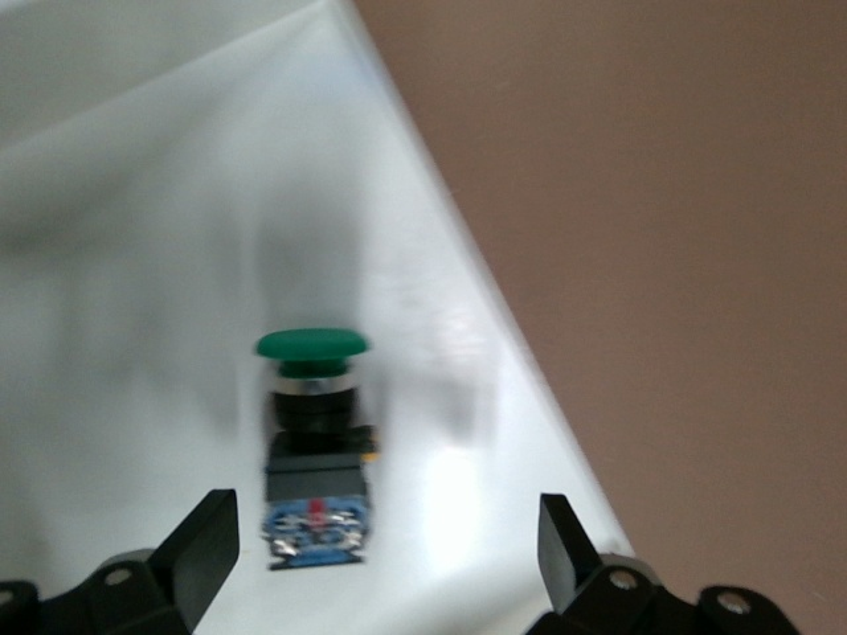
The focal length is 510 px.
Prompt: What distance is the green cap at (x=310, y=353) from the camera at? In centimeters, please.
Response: Roughly 19.3 cm.

